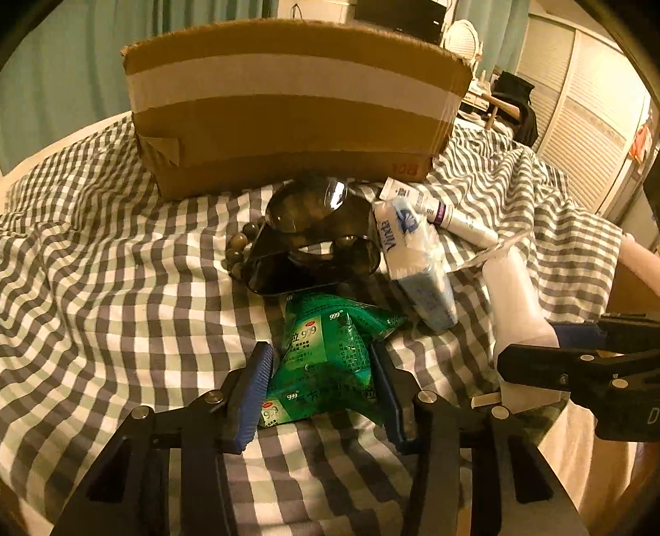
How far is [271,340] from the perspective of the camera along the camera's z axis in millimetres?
135

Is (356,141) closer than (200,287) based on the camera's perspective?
No

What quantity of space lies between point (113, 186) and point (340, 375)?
11.42 inches

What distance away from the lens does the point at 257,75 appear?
0.125 meters

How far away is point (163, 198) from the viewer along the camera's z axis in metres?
0.189

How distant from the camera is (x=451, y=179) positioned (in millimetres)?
265

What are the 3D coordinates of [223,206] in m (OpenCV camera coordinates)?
(-0.083, -0.050, 0.186)

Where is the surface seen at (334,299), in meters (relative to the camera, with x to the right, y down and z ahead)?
(0.002, 0.015, 0.121)

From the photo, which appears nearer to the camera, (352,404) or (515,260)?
(352,404)

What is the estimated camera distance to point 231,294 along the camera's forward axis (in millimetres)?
145

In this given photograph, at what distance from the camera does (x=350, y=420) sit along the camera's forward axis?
109 mm

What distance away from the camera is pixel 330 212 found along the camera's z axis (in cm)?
12.2

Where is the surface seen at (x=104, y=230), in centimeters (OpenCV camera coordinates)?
(-19.9, -3.8, 16.1)

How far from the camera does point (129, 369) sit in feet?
0.334

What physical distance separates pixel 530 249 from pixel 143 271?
34.2cm

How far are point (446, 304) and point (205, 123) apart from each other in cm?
18.9

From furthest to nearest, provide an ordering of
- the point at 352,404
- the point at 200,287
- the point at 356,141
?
1. the point at 356,141
2. the point at 200,287
3. the point at 352,404

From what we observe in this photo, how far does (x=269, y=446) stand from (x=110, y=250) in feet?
0.587

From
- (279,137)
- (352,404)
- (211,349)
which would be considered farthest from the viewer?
(279,137)

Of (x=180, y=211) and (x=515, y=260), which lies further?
(x=180, y=211)

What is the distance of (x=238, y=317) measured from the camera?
0.139 meters

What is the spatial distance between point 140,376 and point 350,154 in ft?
0.720

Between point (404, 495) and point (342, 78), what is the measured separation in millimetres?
241
